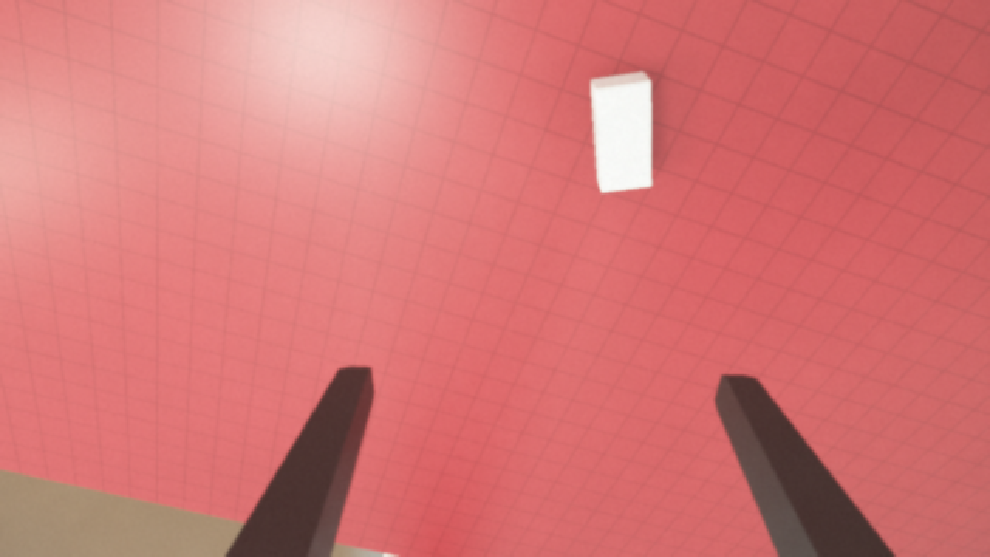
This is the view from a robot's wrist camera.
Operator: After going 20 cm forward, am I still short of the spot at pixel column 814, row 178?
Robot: No
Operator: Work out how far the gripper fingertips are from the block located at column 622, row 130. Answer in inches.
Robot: About 4.6 in
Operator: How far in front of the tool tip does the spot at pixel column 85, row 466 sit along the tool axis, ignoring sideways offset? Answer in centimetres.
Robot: About 13.4 cm
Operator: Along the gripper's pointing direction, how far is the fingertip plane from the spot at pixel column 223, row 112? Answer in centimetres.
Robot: About 12.8 cm
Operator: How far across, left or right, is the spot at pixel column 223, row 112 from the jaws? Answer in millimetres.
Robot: Left by 118 mm
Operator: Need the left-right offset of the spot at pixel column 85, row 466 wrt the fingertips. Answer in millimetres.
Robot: Left by 259 mm
